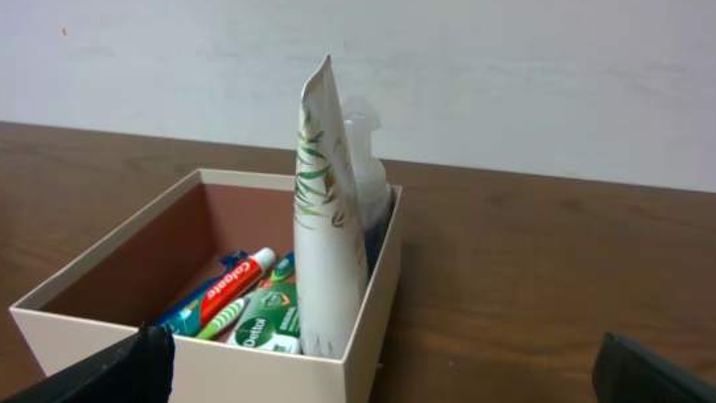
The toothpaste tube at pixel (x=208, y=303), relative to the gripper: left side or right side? Hmm, left.
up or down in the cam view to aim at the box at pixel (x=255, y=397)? Looks like down.
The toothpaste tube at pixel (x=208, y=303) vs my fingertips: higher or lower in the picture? The toothpaste tube at pixel (x=208, y=303) is higher in the picture.
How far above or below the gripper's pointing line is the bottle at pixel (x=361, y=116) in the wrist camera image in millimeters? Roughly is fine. Go 8 mm up.
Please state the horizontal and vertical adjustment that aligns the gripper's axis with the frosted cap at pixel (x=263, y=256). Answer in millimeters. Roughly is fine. The in-plane displacement from the gripper axis to the frosted cap at pixel (x=263, y=256) amounts to 111 mm left and 133 mm down.
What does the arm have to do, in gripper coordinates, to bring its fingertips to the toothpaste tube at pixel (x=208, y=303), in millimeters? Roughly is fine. It's 140 mm left, 140 mm down and 206 mm forward in the gripper's frame.
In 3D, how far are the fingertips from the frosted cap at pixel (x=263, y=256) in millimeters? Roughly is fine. 319 mm in a straight line.
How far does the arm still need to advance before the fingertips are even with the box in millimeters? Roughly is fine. 88 mm.
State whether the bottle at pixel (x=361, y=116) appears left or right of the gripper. Left!
